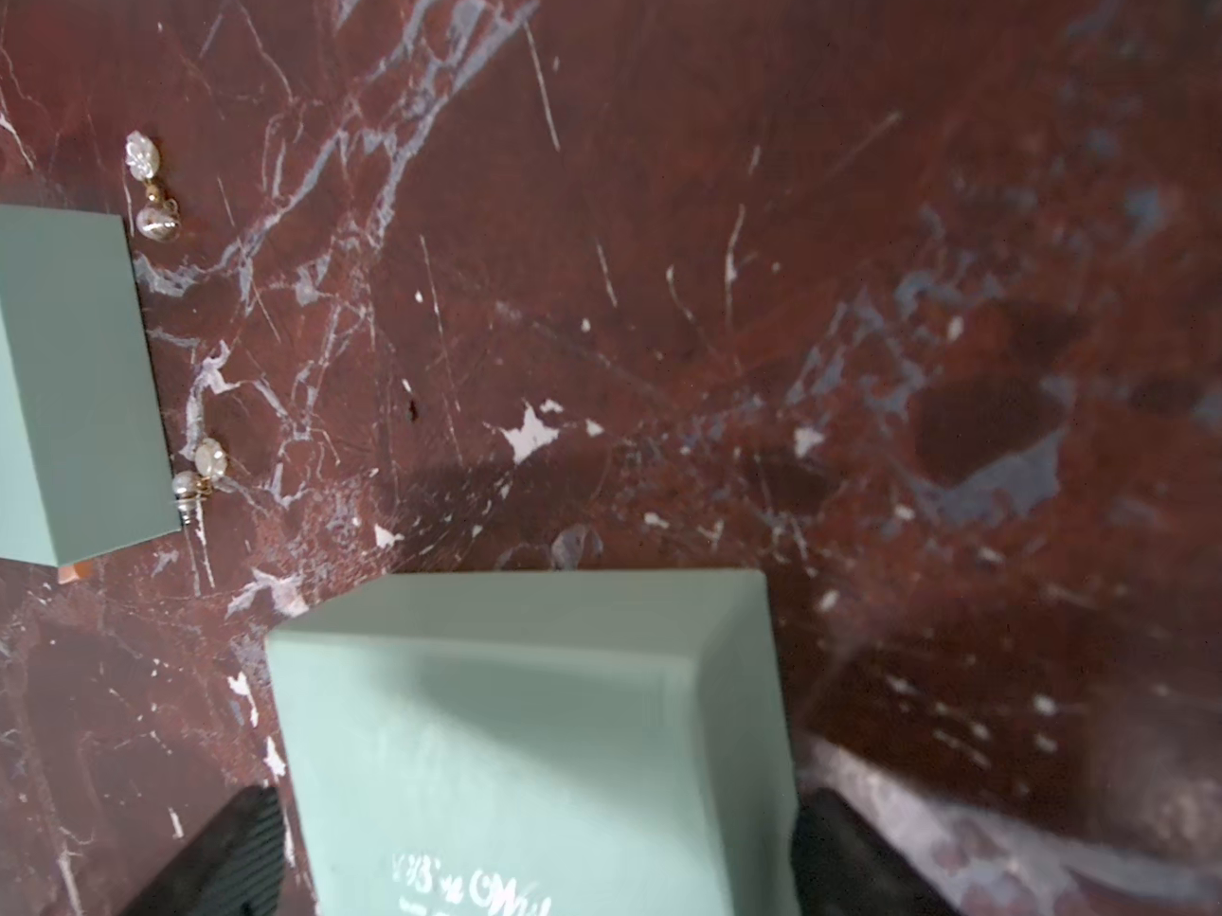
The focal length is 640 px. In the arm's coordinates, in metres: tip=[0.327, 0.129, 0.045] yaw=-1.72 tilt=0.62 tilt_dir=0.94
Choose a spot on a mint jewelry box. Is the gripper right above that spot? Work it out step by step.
Mint jewelry box: pixel (527, 716)
Where the gripper would land: (535, 813)
Offset right in the image ≈ 0.001 m
Offset up in the image ≈ 0.016 m
Image right, in the arm's axes = (cos(yaw), sin(yaw)) = (cos(-1.72), sin(-1.72)) = (-0.149, -0.989)
Image up, in the arm's axes = (-sin(yaw), cos(yaw)) = (0.989, -0.149)
Move = offset right · image right + offset up · image up = 0.001 · (-0.149, -0.989) + 0.016 · (0.989, -0.149) = (0.016, -0.003) m
Goal = tip + move = (0.327, 0.129) + (0.016, -0.003) = (0.343, 0.126) m
Length of the move = √(0.016² + (-0.003)²) = 0.016 m
Lined up (within 0.02 m)? 0.016 < 0.02, so yes
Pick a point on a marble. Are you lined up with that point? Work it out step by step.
Marble: pixel (922, 175)
Where the gripper would land: (535, 813)
Offset right in the image ≈ 0.040 m
Offset up in the image ≈ 0.086 m
Image right, in the arm's axes = (cos(yaw), sin(yaw)) = (cos(-1.72), sin(-1.72)) = (-0.149, -0.989)
Image up, in the arm's axes = (-sin(yaw), cos(yaw)) = (0.989, -0.149)
Move = offset right · image right + offset up · image up = 0.040 · (-0.149, -0.989) + 0.086 · (0.989, -0.149) = (0.079, -0.052) m
Goal = tip + move = (0.327, 0.129) + (0.079, -0.052) = (0.406, 0.077) m
Length of the move = √(0.079² + (-0.052)²) = 0.095 m
Lined up (within 0.02 m)? 0.095 ≥ 0.02, so no
